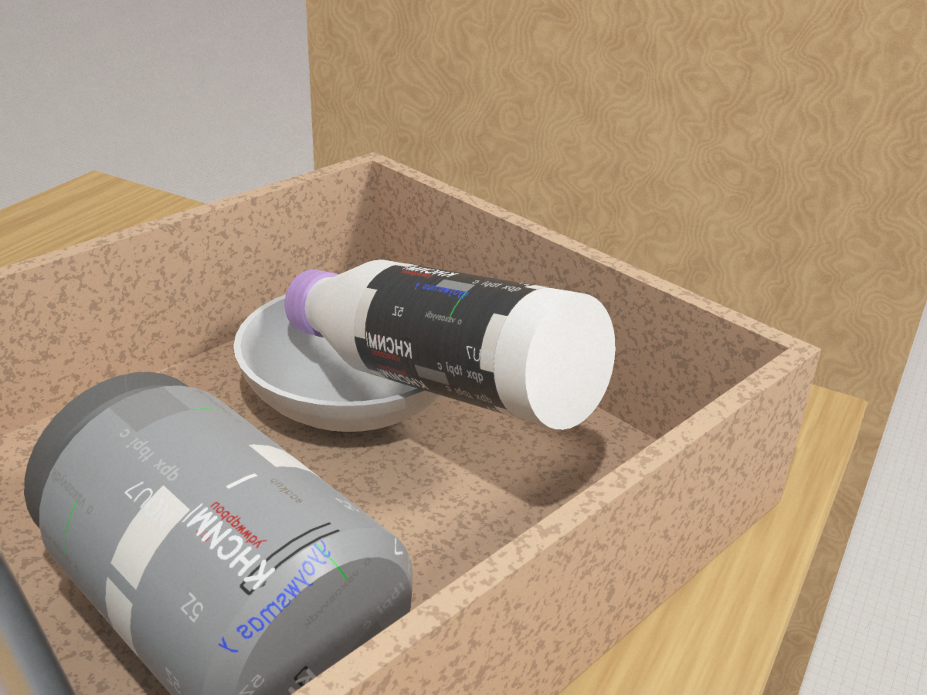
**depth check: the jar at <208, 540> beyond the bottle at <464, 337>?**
no

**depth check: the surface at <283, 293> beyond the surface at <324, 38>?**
no

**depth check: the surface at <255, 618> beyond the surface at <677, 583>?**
no

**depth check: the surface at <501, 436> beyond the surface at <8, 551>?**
yes

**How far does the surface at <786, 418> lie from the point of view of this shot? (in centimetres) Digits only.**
37.9

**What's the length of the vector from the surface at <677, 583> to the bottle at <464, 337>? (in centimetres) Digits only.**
12.1

